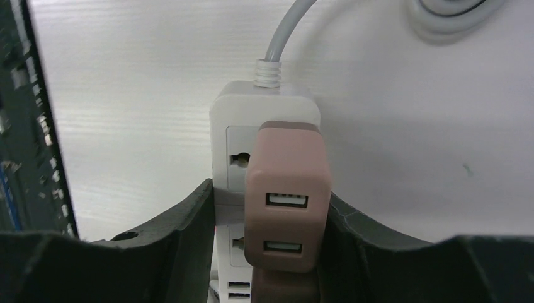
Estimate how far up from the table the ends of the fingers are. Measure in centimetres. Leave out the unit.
4.5

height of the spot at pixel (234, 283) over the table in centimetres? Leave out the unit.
5.3

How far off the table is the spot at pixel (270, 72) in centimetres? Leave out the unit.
4.8

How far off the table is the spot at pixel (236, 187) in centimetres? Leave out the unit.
6.2

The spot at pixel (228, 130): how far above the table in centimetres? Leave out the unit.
6.3

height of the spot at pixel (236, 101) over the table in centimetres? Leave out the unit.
6.3

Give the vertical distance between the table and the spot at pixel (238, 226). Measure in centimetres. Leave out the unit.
6.1

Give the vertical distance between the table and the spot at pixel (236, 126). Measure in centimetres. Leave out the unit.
6.2

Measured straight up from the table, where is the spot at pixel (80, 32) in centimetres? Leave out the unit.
0.0

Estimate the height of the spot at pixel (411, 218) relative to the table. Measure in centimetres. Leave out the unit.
0.0

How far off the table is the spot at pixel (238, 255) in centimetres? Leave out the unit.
5.8

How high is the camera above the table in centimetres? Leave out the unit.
17.9

